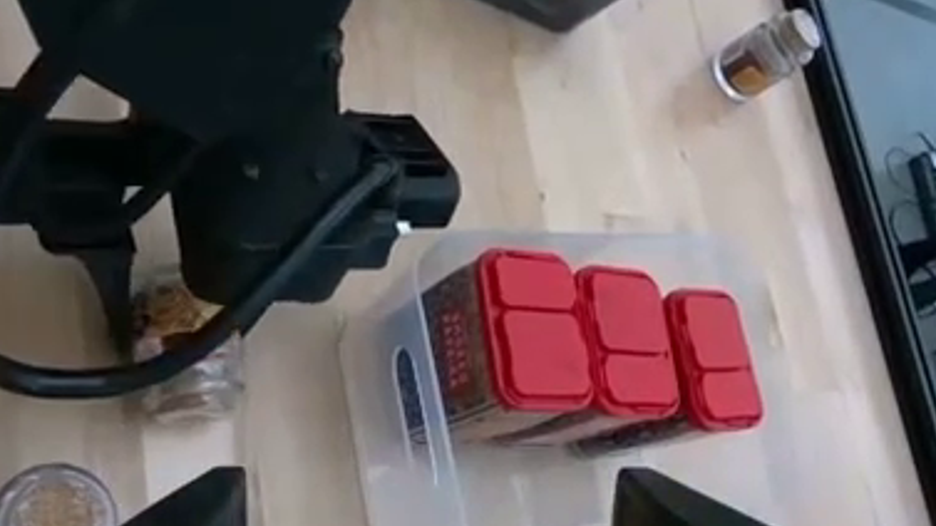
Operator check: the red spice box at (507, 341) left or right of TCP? Right
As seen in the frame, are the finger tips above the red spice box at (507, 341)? No
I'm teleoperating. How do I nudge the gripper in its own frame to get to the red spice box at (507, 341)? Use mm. Right: 50 millimeters; down: 48 millimeters; forward: 198 millimeters
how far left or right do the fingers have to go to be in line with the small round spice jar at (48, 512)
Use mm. Left: 104 millimeters
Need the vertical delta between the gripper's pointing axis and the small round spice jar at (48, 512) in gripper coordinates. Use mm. Down: 77 millimeters
